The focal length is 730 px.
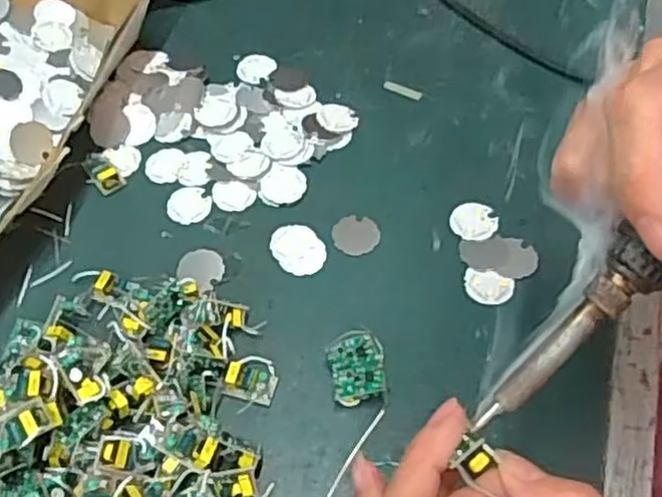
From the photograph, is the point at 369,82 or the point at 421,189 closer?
the point at 421,189

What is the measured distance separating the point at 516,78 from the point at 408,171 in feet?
0.328

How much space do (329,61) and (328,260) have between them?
0.486 ft

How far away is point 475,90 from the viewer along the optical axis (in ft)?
1.479

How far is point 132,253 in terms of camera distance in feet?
1.270

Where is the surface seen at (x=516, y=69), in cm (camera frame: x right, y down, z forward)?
(11.4, -11.0, 45.8)

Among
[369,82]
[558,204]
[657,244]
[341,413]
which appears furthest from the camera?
[369,82]

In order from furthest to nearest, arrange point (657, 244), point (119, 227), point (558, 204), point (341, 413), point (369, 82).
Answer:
point (369, 82), point (119, 227), point (341, 413), point (558, 204), point (657, 244)

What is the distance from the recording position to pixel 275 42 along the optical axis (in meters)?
0.475

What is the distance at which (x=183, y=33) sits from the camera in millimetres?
479

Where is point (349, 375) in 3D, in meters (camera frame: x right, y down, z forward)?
(0.008, 0.058, 0.338)

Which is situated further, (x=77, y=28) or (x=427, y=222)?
(x=77, y=28)

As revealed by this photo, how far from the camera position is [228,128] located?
1.396 ft

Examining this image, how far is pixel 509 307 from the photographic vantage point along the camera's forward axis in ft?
1.210

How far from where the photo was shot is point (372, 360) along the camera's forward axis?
1.110 feet

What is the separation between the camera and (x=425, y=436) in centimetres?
24.3

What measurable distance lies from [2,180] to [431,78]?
0.846ft

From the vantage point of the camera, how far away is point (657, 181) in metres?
0.208

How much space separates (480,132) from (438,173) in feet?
0.140

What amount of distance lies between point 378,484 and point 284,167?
0.207m

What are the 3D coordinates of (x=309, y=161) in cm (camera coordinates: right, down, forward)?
(-1.2, -5.0, 41.8)

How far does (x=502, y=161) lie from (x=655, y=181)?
214 mm

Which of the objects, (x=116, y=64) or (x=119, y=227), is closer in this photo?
(x=119, y=227)
